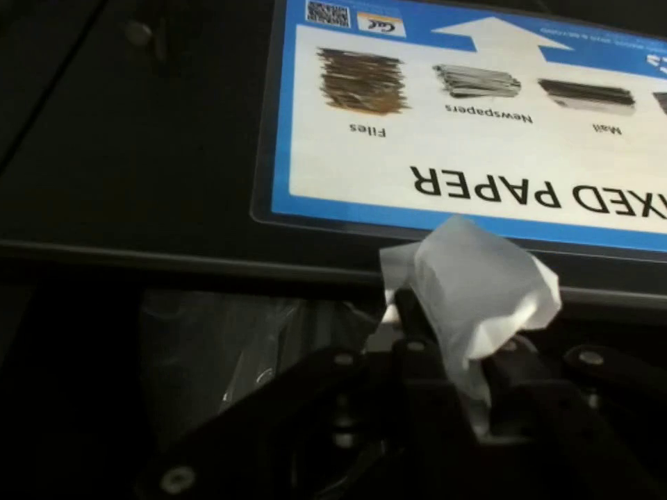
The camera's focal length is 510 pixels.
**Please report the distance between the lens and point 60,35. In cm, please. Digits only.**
25.0

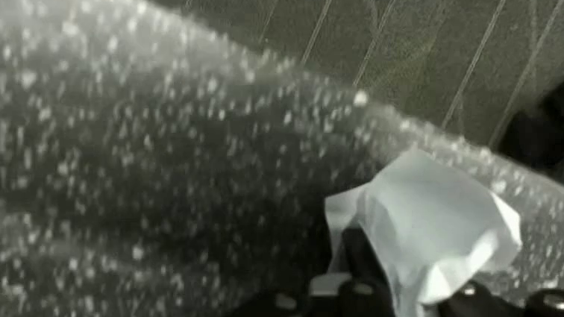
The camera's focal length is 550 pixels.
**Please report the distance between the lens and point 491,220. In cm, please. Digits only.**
13.8

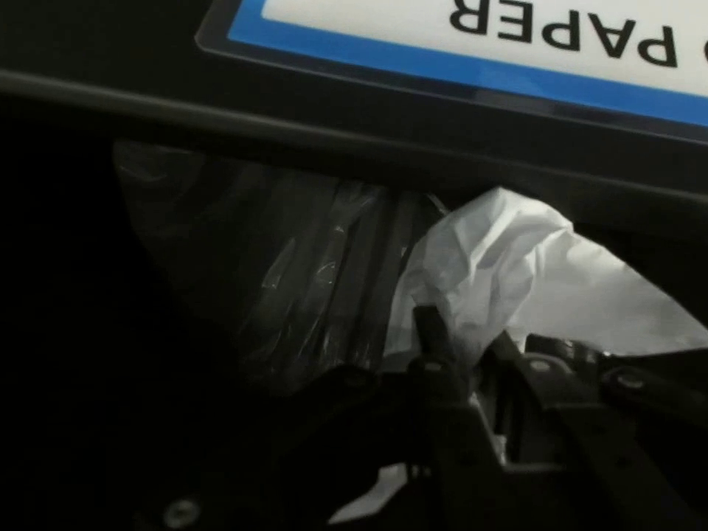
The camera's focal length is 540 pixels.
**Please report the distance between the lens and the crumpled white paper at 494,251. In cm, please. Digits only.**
14.8

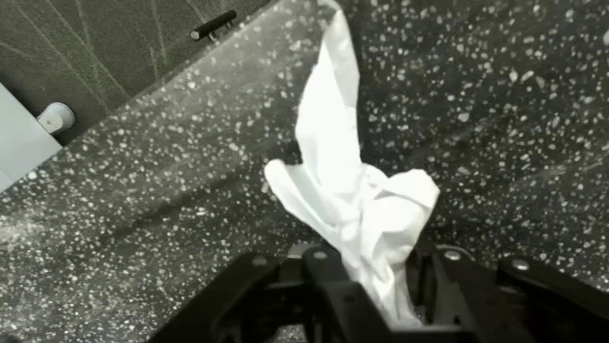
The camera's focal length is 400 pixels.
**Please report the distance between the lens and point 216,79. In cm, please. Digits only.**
14.9

